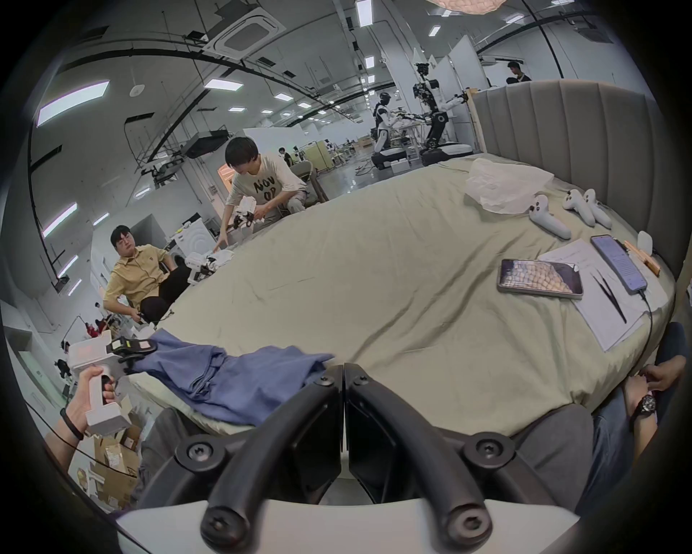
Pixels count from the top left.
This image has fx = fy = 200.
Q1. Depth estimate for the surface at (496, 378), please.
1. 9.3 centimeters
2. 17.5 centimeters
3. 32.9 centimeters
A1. 2

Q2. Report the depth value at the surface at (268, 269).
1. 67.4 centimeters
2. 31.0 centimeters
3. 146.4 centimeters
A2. 1

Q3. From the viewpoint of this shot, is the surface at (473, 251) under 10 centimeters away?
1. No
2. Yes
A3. 1

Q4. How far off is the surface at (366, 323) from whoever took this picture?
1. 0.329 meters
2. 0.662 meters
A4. 1

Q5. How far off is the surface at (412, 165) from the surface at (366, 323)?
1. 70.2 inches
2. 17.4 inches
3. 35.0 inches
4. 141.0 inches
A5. 4

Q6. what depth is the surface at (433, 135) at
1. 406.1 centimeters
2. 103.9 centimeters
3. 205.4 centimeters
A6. 3

